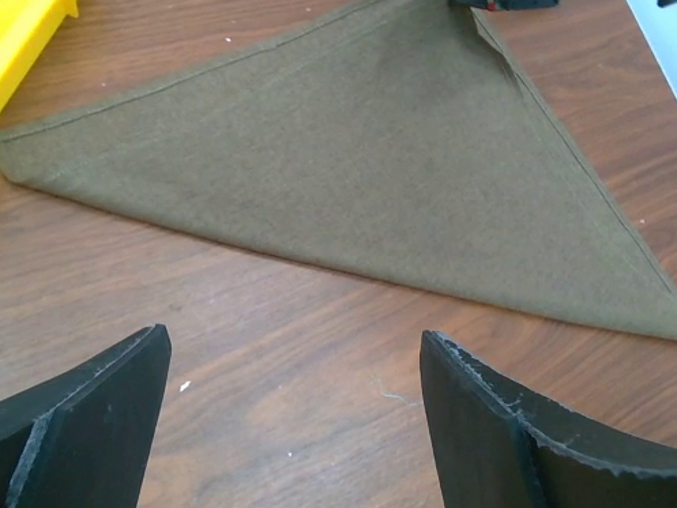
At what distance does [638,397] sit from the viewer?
503mm

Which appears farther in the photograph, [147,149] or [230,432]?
[147,149]

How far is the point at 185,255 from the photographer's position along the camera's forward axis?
383 mm

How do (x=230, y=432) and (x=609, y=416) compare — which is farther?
(x=609, y=416)

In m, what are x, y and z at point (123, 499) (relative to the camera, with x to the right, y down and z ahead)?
(-0.047, 0.053, 0.113)

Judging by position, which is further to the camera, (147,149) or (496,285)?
(496,285)

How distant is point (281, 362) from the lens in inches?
15.29

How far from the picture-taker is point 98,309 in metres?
0.35

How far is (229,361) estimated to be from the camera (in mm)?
375

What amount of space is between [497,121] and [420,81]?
3.53 inches

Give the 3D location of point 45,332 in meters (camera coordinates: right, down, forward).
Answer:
(-0.190, 0.051, 0.337)

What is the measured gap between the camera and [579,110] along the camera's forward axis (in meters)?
0.58

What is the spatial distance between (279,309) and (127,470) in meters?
0.28

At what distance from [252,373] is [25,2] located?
1.060 feet

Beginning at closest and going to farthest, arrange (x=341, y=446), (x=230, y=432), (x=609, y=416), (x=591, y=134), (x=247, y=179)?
(x=230, y=432)
(x=341, y=446)
(x=247, y=179)
(x=609, y=416)
(x=591, y=134)

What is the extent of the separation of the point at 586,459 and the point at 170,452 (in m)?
0.33

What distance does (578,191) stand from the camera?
0.54 metres

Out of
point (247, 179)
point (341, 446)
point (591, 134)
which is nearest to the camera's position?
point (341, 446)

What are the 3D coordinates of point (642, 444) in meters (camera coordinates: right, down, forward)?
(0.043, 0.027, 0.076)

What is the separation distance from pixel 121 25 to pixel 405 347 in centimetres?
34.1

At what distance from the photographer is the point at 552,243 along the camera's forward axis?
0.51m

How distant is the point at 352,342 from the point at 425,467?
4.37 inches

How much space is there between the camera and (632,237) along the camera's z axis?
1.823ft
